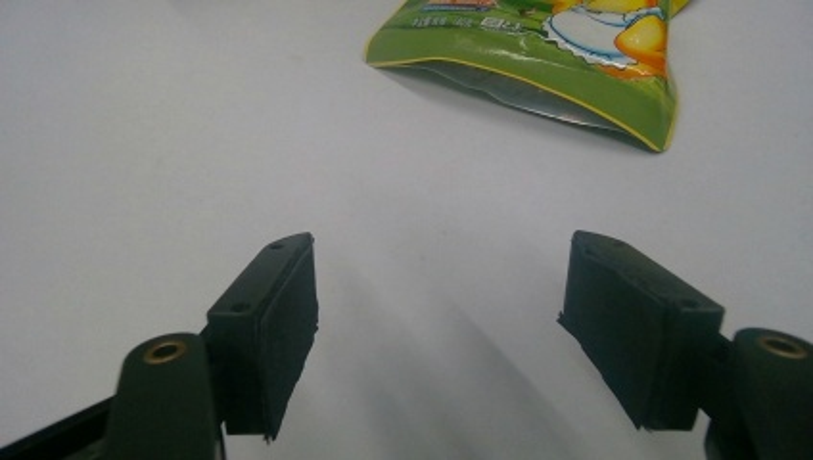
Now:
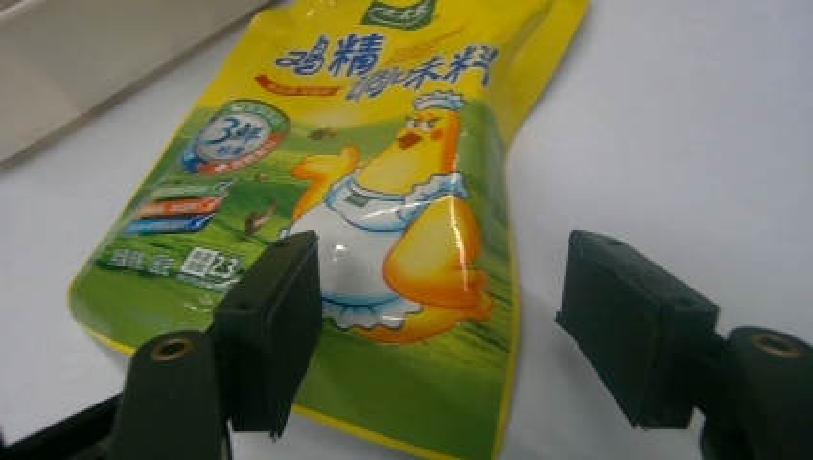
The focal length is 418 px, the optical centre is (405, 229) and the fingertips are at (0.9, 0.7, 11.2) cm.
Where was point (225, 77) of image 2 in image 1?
out of view
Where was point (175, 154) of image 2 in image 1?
out of view
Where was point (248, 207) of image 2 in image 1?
[516, 6]
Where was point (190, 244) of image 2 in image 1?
[482, 15]
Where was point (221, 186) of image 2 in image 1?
out of view
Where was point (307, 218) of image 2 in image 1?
[562, 14]
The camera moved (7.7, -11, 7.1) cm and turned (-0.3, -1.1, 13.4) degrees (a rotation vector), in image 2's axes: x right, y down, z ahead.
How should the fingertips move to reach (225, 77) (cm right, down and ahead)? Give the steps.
In image 1: out of view, so can't triangulate
Estimated depth ≈ 17.8 cm
Right of the camera = (x - centre x) * depth / focal length = (225 - 405) * 17.8 / 418 = -7.7 cm
Down from the camera = (y - centre y) * depth / focal length = (77 - 229) * 17.8 / 418 = -6.5 cm
From the fingertips = (right, down, depth) - fingertips = (-7.7, -6.5, 17.8) - (0.9, 0.7, 11.2) = (-8.6, -7.2, 6.6) cm
Would closing now pinch that exact spot? no
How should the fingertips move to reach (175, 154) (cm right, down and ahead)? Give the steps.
In image 1: out of view, so can't triangulate
Estimated depth ≈ 15.6 cm
Right of the camera = (x - centre x) * depth / focal length = (175 - 405) * 15.6 / 418 = -8.6 cm
Down from the camera = (y - centre y) * depth / focal length = (154 - 229) * 15.6 / 418 = -2.8 cm
From the fingertips = (right, down, depth) - fingertips = (-8.6, -2.8, 15.6) - (0.9, 0.7, 11.2) = (-9.5, -3.5, 4.4) cm
Would closing now pinch that exact spot? no
